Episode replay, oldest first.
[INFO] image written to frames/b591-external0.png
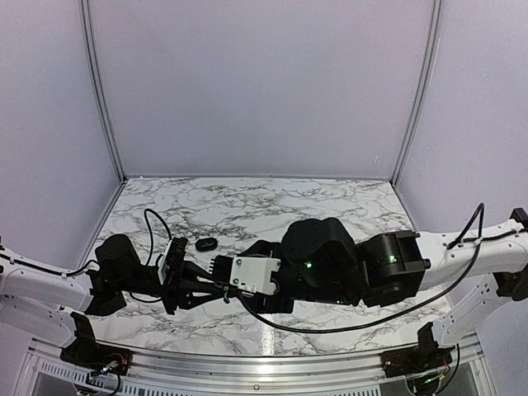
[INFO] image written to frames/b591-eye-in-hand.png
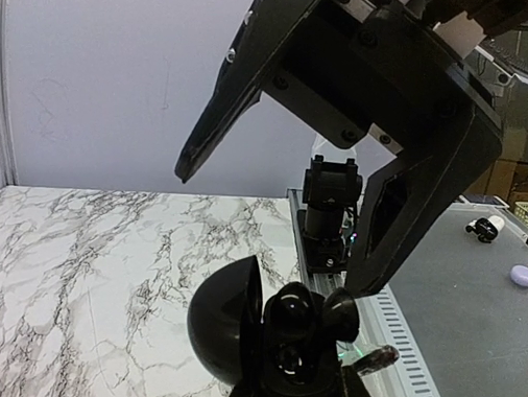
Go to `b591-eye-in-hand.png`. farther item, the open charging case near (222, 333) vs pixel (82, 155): pixel (82, 155)
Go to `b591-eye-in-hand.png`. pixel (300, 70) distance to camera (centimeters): 14.7
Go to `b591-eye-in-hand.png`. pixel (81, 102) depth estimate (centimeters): 71.4
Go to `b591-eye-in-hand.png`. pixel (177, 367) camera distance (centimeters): 33.1
